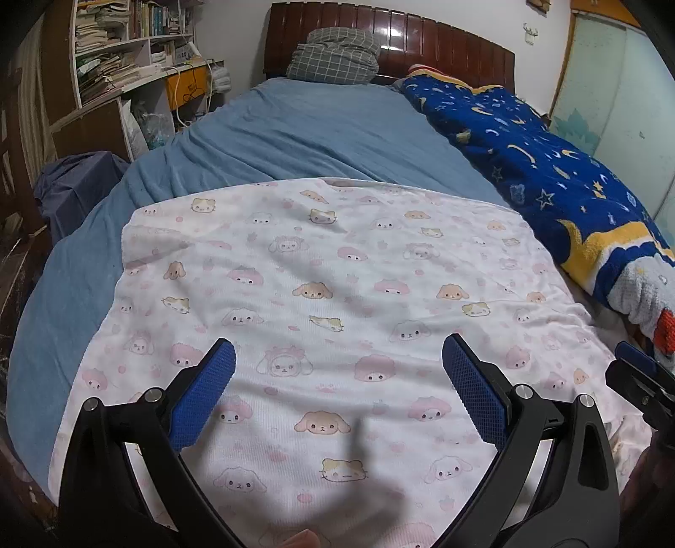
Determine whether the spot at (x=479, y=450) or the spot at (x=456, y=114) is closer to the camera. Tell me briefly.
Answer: Looks like the spot at (x=479, y=450).
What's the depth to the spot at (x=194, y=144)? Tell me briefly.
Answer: 436 millimetres.
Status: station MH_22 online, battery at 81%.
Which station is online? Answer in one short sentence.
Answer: The station online is MH_22.
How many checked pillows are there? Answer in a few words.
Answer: One checked pillow
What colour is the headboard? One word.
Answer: Brown
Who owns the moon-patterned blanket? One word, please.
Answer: Unknown
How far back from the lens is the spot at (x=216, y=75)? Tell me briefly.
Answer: Estimated at 1129 millimetres.
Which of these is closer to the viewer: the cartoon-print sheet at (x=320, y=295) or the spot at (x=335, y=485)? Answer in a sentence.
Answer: The spot at (x=335, y=485) is closer to the camera.
